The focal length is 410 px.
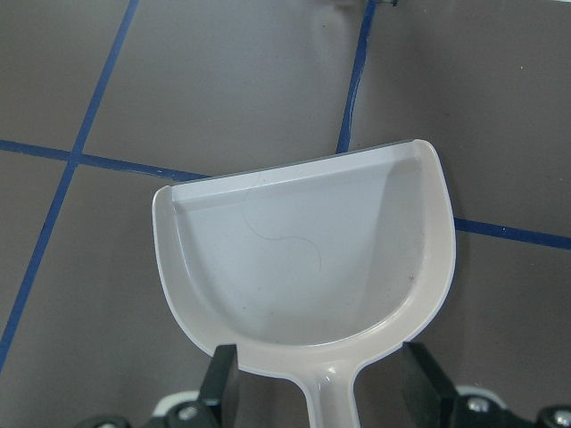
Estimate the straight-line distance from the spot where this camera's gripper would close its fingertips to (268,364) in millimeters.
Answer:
130

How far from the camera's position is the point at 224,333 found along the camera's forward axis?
32.3 centimetres

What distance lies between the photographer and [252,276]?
340 millimetres

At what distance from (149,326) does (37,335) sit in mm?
98

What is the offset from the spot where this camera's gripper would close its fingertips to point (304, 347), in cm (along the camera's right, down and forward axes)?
(0.1, 4.3, 15.5)

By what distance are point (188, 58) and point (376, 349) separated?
0.320 m

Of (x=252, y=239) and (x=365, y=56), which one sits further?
(x=365, y=56)

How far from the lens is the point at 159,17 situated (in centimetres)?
42.8

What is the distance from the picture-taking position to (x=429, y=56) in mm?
385

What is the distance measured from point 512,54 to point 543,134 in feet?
0.268

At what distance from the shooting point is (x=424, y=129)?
0.366m

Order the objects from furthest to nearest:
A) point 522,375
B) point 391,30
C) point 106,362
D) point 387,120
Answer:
1. point 391,30
2. point 387,120
3. point 106,362
4. point 522,375

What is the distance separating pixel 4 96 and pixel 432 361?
469mm

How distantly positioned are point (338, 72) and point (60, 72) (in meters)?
0.281

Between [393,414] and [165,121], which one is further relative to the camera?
[165,121]

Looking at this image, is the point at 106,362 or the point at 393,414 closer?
the point at 393,414

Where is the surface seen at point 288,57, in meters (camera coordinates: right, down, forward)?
(0.001, -0.151, 0.400)

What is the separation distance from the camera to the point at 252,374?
32.5cm

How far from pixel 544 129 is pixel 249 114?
260mm

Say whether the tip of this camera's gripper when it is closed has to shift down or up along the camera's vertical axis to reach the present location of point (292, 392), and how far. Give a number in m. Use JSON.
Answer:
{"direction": "down", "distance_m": 0.079}

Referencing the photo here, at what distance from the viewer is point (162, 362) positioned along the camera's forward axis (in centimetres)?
33.3

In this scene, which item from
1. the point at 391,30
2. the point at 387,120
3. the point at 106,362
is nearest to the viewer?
the point at 106,362

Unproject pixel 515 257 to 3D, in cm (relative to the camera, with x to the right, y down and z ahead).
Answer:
(18.1, 3.4, 33.0)

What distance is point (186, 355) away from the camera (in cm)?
33.3

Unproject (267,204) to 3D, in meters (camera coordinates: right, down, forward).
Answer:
(-0.017, -0.008, 0.355)

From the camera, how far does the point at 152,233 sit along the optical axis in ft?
1.196

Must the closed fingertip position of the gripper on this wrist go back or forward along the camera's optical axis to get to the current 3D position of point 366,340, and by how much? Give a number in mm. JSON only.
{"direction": "forward", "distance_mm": 137}
